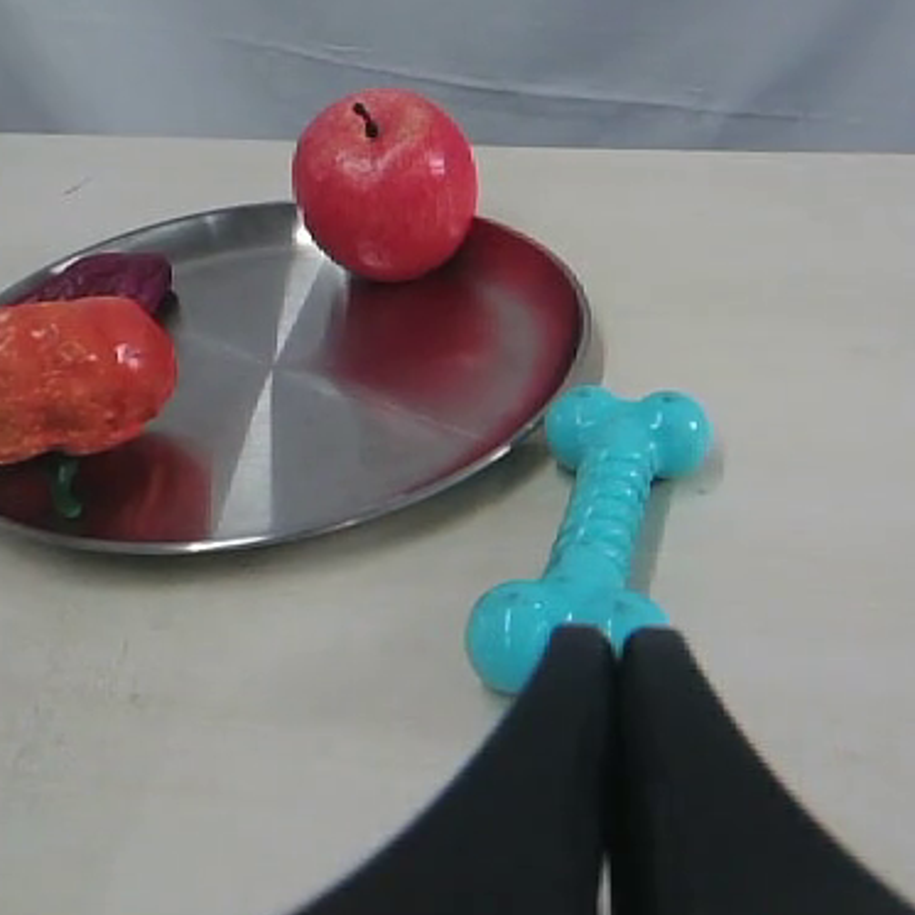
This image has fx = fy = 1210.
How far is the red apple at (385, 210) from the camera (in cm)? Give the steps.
Actual span ~ 8.4 cm
Opposite edges: (385, 89), (385, 280)
Span in pixels = 280 - 89 = 191 px
Distance from the camera = focal length * actual span / span in pixels = 1210 * 8.4 / 191 = 53.2 cm
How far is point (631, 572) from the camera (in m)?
0.40
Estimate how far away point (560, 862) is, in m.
0.07
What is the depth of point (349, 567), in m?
0.41
